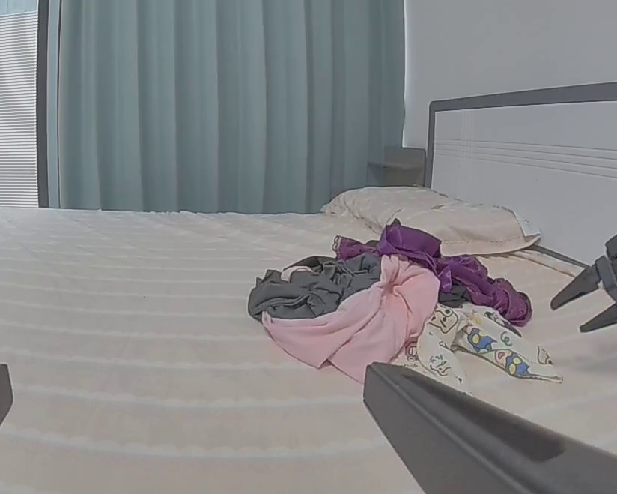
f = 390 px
Is it more than 0.2 m from the camera to the spot at pixel x=339, y=484? Yes or no?
yes
Estimate how far the spot at pixel x=303, y=412 lies from the spot at pixel x=379, y=198 in the physical scene. Answer in metres. Answer in a sentence.
In the real scene, the spot at pixel x=379, y=198 and the spot at pixel x=303, y=412 are separated by 1.02 m, point to point.
Please identify which of the spot at pixel x=414, y=152 and the spot at pixel x=303, y=412 is nearest the camera. Answer in a sentence.
Of the spot at pixel x=414, y=152 and the spot at pixel x=303, y=412, the camera is closer to the spot at pixel x=303, y=412.
So is the spot at pixel x=149, y=177 further from the camera than 3.8 m, would you say? Yes or no?
no
